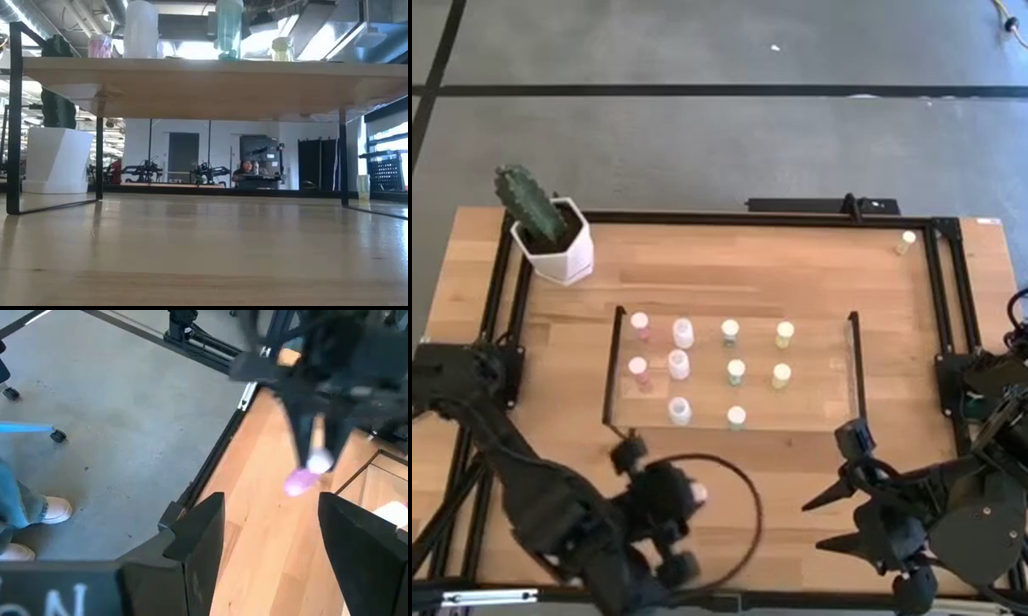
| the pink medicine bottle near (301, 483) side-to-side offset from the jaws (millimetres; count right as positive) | 55 |
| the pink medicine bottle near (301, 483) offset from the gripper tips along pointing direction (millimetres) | 176 |
